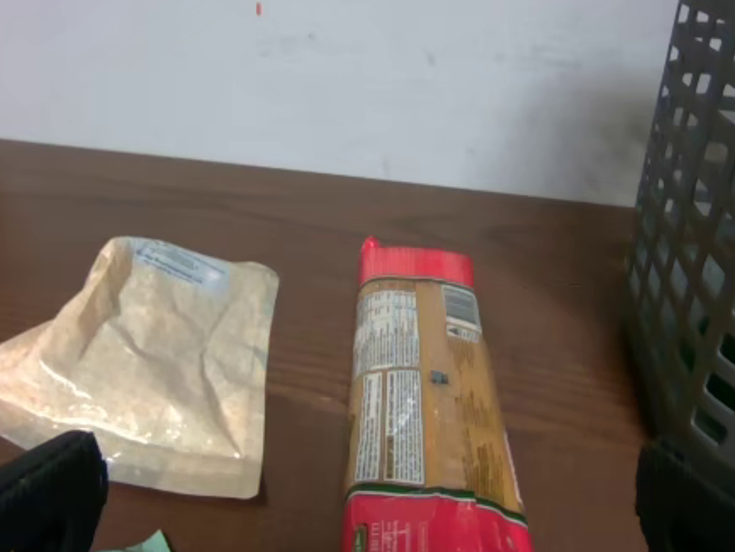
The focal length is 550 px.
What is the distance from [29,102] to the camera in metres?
0.64

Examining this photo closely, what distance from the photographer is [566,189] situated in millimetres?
599

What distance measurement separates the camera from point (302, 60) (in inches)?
22.44

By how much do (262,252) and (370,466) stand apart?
10.32 inches

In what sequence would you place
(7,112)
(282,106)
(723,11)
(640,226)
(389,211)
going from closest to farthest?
(723,11)
(640,226)
(389,211)
(282,106)
(7,112)

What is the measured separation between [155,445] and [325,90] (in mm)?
419

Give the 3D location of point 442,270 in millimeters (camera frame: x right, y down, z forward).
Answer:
(56, -4, 412)

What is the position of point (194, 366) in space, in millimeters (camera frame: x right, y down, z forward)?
(-103, 54, 330)

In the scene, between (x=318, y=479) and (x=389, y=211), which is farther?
(x=389, y=211)

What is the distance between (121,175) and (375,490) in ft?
1.59

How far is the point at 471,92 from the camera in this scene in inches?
22.11

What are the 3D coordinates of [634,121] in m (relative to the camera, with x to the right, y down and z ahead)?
(0.269, -0.156, 0.552)

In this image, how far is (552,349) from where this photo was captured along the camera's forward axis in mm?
389

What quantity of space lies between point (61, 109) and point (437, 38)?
438 millimetres

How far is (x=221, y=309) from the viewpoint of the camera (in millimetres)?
378

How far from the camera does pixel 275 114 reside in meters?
0.60

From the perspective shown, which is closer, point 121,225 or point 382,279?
point 382,279

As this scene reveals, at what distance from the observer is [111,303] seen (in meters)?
0.32

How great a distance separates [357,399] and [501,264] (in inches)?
9.15

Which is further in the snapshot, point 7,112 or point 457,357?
point 7,112

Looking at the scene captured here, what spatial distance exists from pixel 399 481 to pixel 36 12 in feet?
2.06

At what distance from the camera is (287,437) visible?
1.017 ft

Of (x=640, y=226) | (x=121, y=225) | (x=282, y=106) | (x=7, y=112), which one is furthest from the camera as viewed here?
(x=7, y=112)
